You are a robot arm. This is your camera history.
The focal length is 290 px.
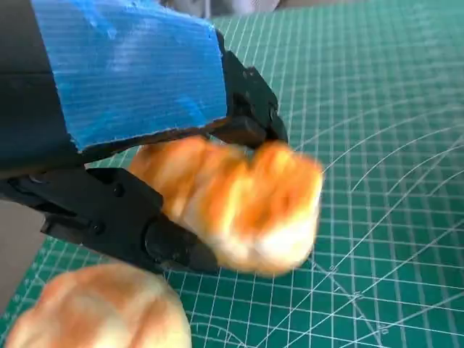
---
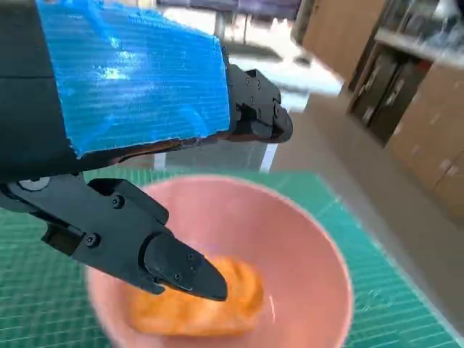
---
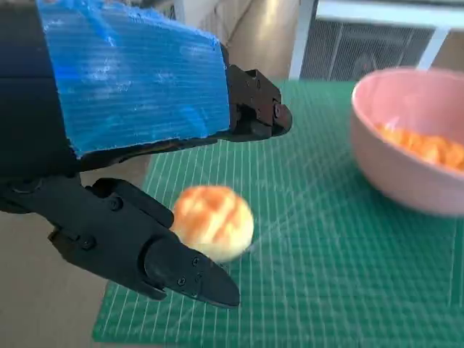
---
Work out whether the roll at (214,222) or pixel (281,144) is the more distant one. Pixel (281,144).
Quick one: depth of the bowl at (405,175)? About 9.4 inches.
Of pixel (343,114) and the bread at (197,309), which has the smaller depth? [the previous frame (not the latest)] It looks like the bread at (197,309) is nearer.
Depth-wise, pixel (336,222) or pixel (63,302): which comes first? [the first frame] Pixel (63,302) sits closer.
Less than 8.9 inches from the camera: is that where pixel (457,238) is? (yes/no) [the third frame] no
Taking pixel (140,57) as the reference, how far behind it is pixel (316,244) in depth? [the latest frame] The gap is 8.8 inches.
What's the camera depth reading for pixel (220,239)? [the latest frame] It's about 9.1 inches away.
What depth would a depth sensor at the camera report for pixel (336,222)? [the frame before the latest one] Approximately 17.4 inches.
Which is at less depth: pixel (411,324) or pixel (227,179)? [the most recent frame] pixel (411,324)
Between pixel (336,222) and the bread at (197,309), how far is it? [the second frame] Straight line: 12.0 inches.
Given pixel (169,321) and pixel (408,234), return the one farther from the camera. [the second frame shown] It would be pixel (408,234).
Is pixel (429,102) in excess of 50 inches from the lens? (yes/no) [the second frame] yes
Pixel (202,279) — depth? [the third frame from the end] I'd estimate 6.3 inches.
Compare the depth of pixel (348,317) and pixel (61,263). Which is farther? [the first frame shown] Pixel (61,263) is the more distant one.
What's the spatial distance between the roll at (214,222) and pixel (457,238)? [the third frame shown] About 10.2 inches apart.
